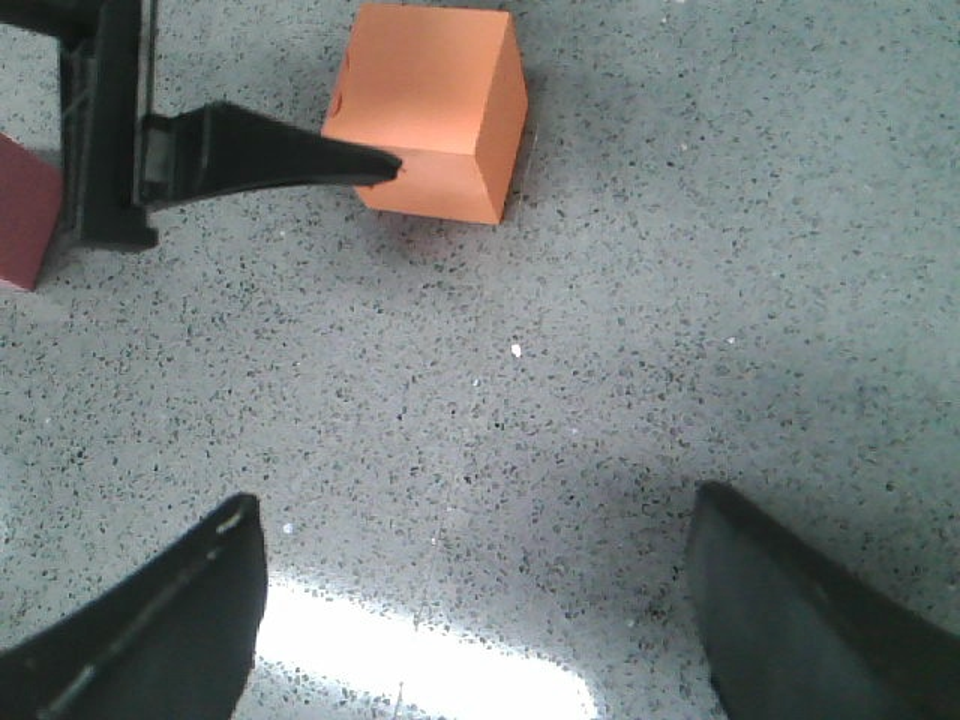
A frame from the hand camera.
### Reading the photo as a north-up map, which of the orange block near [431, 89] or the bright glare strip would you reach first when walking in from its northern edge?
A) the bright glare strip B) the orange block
B)

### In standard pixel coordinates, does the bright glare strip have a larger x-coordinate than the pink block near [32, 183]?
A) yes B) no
A)

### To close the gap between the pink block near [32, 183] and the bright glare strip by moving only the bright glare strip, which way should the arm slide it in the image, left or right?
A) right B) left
B)

